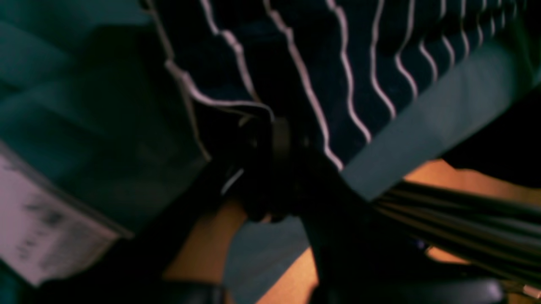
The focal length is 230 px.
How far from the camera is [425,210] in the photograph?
0.278m

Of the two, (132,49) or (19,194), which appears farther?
(132,49)

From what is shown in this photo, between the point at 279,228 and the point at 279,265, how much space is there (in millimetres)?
34

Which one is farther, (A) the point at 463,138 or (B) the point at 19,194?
(A) the point at 463,138

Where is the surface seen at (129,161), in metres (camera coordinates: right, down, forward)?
(-0.092, 0.005, 0.145)

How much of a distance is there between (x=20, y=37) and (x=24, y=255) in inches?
4.69

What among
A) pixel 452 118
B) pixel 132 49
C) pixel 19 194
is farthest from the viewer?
pixel 452 118

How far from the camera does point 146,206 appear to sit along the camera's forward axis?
0.490ft

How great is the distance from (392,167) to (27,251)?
0.267 m

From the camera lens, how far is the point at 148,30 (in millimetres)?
145

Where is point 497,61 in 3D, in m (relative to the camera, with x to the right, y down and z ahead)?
(0.263, -0.109, 0.266)

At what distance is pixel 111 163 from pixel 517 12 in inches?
17.92

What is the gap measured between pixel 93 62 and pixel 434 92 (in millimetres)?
290

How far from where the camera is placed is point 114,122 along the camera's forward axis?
0.463ft

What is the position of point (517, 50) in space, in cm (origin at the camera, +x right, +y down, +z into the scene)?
(30.1, -12.9, 27.8)

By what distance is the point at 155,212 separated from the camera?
0.497 ft

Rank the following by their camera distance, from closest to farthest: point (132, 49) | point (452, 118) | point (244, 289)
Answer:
point (132, 49) → point (244, 289) → point (452, 118)

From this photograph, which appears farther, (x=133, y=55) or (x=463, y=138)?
(x=463, y=138)

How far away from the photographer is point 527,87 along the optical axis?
0.954 feet

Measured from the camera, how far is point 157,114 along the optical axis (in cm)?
14.9

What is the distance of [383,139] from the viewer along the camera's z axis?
216 mm

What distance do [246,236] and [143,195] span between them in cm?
7.9

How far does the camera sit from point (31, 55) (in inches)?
4.98
